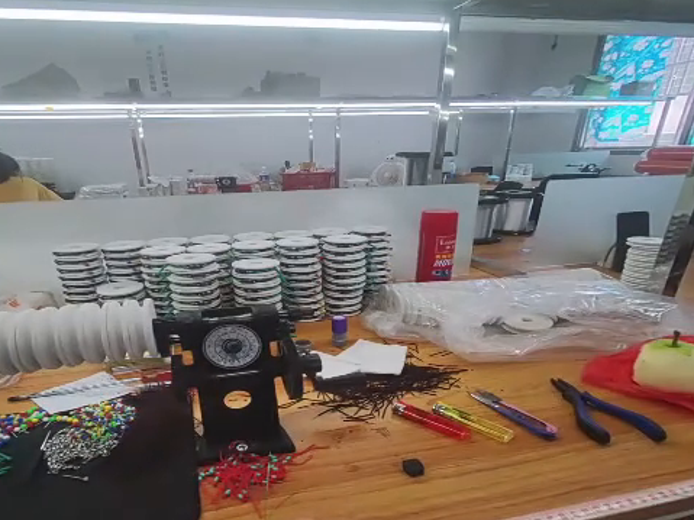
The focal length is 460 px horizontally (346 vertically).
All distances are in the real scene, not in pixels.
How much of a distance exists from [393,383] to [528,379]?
0.16m

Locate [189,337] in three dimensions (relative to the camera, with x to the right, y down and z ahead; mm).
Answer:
(-144, 94, 393)

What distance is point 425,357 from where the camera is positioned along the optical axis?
2.021 feet

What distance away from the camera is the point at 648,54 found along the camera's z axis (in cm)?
442.7

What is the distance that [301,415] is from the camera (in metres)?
0.47

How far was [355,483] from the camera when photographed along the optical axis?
0.36m

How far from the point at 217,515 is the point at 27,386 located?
0.35 meters

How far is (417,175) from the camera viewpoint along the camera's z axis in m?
1.38

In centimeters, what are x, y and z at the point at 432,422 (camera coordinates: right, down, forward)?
(8.3, 21.6, 45.7)

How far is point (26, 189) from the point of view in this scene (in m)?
2.00

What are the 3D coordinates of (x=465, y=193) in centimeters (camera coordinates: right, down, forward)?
(21.7, -16.5, 91.8)

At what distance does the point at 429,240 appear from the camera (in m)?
0.87

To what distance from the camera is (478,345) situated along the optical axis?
1.917 feet

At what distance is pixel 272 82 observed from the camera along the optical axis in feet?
9.39
